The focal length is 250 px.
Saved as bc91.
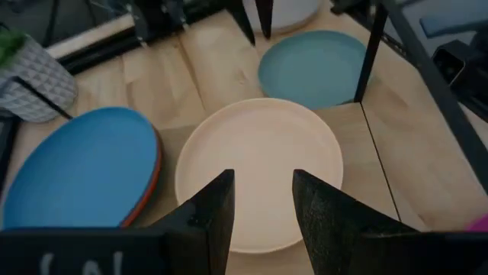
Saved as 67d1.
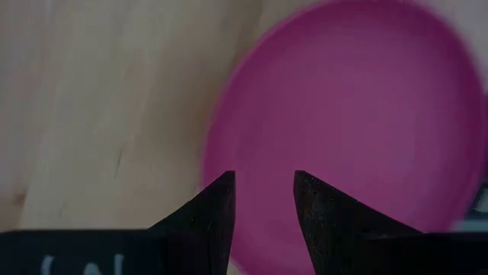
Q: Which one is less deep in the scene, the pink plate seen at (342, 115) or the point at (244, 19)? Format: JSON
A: {"estimate": "point at (244, 19)"}
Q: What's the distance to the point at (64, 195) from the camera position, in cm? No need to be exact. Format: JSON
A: {"estimate_cm": 14}
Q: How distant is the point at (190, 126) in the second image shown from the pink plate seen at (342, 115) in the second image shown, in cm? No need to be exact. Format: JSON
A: {"estimate_cm": 11}
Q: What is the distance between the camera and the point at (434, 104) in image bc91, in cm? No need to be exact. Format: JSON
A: {"estimate_cm": 35}
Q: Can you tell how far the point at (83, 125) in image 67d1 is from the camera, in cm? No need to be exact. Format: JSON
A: {"estimate_cm": 13}
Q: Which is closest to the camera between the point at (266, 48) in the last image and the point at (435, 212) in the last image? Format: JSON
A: {"estimate": "point at (266, 48) in the last image"}
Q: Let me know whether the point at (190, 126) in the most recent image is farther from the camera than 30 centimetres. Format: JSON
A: {"estimate": false}
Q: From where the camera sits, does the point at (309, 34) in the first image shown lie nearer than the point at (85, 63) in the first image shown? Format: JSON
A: {"estimate": true}
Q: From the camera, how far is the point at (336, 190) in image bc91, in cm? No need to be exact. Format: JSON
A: {"estimate_cm": 8}
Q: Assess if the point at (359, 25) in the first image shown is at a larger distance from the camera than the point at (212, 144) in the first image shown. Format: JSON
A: {"estimate": true}
